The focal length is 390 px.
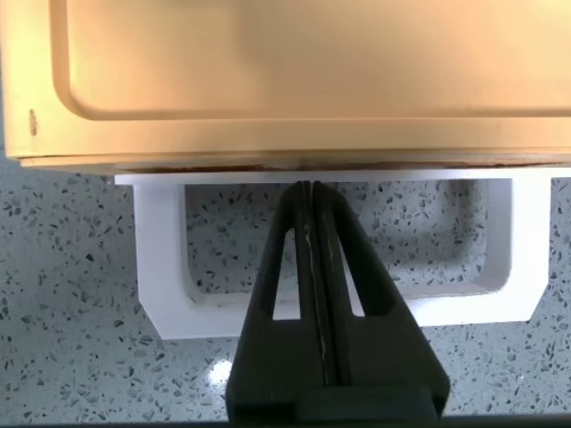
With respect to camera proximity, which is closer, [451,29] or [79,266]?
[451,29]

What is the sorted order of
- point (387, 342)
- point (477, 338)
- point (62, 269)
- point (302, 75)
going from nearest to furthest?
1. point (387, 342)
2. point (302, 75)
3. point (62, 269)
4. point (477, 338)

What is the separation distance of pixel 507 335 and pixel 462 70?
0.465 ft

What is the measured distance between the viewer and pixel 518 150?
101 mm

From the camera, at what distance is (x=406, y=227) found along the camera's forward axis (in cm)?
17.8

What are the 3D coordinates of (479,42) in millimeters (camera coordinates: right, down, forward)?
(52, -46, 103)

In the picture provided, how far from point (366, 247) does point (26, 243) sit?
146 millimetres

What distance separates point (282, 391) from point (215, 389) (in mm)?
123

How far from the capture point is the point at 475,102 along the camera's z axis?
0.332 feet

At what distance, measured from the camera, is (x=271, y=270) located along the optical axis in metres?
0.092

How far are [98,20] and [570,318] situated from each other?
9.11 inches

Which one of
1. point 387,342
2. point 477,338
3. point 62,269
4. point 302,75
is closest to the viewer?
point 387,342

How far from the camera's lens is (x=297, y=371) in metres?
0.067

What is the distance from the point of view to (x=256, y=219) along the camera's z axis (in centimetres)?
17.0

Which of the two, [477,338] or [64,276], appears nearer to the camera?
[64,276]

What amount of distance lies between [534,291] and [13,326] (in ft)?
0.687

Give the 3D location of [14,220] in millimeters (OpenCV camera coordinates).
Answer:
(-115, 3, 160)

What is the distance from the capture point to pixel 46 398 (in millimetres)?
164

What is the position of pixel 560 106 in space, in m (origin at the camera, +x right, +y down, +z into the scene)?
(0.074, -0.029, 0.104)

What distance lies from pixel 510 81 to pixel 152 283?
0.121 metres

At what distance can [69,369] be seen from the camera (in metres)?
0.165

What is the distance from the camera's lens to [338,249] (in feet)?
0.305

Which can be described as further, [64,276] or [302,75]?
[64,276]
